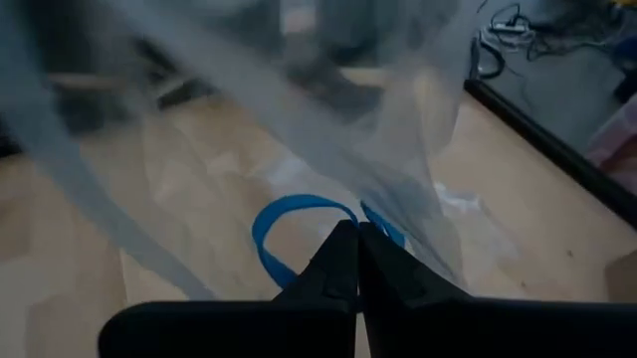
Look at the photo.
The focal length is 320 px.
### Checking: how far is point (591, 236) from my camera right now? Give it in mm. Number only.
356

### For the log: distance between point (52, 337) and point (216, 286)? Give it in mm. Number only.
148

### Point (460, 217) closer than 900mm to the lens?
Yes.

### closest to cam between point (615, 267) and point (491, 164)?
point (615, 267)

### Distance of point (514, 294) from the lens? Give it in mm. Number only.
317

